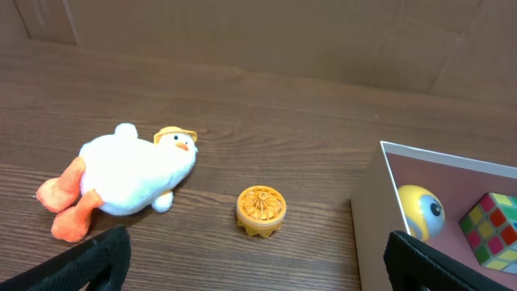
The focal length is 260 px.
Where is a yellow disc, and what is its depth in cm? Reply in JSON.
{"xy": [261, 202], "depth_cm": 27.5}
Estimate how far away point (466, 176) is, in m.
0.27
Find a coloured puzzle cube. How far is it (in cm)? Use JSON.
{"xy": [489, 223], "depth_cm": 27.0}
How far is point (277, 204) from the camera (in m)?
0.28
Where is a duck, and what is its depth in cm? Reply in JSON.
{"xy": [126, 170], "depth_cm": 23.6}
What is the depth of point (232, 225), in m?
0.28
